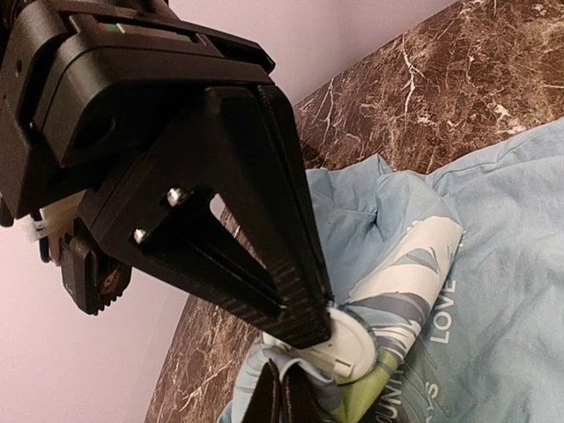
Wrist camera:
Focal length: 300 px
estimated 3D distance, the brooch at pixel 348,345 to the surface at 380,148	27.5 cm
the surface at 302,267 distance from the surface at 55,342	65.8 cm
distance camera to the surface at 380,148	32.2 cm
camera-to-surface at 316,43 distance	55.7 cm
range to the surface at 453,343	14.6 cm
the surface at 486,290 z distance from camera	14.9 cm
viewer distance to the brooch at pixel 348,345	9.1 cm
